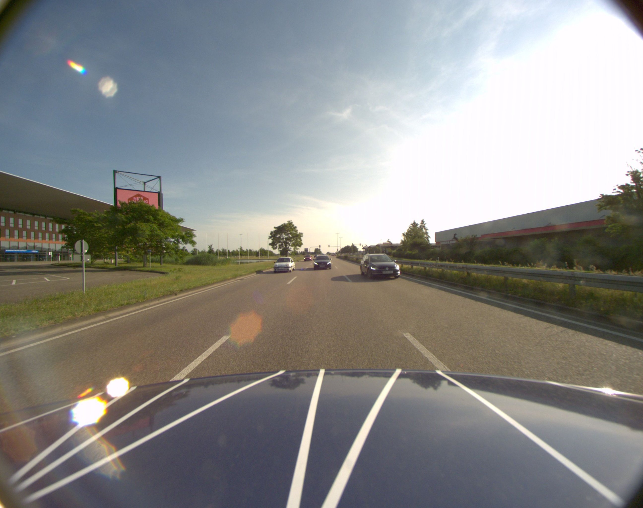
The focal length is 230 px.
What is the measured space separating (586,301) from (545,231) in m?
41.3

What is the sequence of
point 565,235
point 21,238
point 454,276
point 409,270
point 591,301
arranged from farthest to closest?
point 21,238 > point 565,235 > point 409,270 > point 454,276 > point 591,301

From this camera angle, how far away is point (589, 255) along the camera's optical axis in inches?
940

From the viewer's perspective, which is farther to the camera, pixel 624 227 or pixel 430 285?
pixel 624 227

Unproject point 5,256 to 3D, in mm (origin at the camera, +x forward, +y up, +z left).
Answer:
(72683, 95, 102047)

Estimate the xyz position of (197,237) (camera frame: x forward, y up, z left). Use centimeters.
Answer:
(3512, 298, 1945)

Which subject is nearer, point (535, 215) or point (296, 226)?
point (535, 215)

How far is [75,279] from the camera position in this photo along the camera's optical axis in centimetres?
1799

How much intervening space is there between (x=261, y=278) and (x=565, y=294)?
49.3 ft

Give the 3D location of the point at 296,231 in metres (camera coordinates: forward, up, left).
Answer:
(72.79, 8.22, 8.45)

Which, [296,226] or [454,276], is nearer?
[454,276]

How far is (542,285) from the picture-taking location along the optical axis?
6205 millimetres

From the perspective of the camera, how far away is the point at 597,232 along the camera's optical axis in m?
31.8

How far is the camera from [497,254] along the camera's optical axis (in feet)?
120

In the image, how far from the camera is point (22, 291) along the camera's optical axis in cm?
1223

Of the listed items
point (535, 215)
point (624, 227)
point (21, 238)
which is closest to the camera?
point (624, 227)

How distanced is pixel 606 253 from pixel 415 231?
5521cm

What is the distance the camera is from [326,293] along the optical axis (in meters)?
9.51

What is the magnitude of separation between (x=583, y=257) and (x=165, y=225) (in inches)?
1999

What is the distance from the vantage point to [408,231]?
3095 inches

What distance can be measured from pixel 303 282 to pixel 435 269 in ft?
24.1

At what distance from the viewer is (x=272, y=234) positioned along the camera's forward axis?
73.6 m

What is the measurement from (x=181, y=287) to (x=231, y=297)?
4.86m
